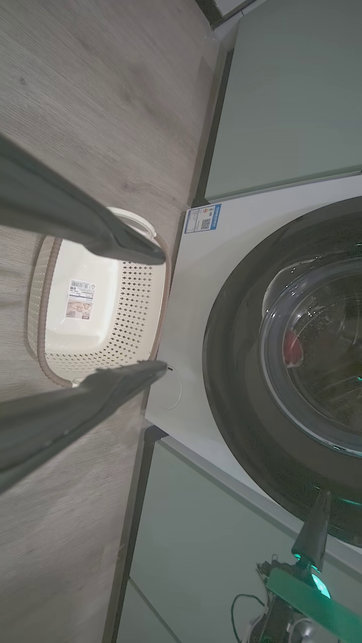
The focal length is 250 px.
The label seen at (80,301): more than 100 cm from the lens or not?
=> No
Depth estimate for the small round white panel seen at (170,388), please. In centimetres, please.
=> It's about 65.2 cm away.
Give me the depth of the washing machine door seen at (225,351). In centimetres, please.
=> Depth: 50.6 cm.
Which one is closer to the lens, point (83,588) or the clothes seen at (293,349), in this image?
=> Closer: the clothes seen at (293,349)
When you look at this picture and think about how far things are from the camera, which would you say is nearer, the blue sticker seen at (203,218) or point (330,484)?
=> Point (330,484) is closest.
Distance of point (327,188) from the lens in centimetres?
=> That's 45.9 cm.
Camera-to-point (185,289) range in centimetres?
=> 67.2 cm from the camera.
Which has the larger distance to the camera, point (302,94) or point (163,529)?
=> Point (163,529) lies farther out.
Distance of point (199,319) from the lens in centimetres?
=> Roughly 62.2 cm.
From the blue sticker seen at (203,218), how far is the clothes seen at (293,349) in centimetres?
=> roughly 41.6 cm
